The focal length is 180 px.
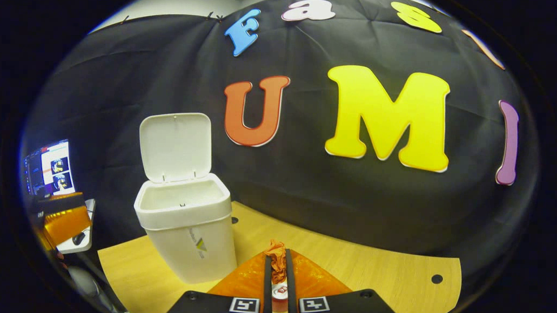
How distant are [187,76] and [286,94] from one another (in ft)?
1.779

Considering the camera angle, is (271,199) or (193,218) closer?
(193,218)

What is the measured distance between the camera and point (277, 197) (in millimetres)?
619

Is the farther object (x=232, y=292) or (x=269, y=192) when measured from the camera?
(x=269, y=192)

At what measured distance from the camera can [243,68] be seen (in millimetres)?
615

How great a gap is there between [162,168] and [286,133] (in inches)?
15.48

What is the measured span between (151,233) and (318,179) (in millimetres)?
467

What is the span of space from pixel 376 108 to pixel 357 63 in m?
0.170

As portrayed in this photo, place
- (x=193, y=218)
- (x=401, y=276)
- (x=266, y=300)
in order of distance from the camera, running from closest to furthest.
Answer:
(x=266, y=300) < (x=193, y=218) < (x=401, y=276)

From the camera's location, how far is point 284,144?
56.6cm

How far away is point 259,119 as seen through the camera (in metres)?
0.608

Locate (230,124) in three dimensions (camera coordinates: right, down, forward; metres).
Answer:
(-0.194, -0.149, 0.674)

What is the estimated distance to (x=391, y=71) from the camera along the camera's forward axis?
345 millimetres

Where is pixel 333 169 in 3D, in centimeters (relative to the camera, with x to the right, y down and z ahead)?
(15.9, 3.9, 47.9)

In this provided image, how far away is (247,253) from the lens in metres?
0.456

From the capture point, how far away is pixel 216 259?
30.9 cm

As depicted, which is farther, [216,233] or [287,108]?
[287,108]

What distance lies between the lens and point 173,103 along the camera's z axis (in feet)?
2.311

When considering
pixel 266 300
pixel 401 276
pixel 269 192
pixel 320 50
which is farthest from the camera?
pixel 269 192

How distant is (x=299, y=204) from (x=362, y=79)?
1.634 ft

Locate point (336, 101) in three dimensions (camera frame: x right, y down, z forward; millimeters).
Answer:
(163, -181, 448)

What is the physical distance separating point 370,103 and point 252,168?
484 mm

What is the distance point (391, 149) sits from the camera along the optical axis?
0.373 meters
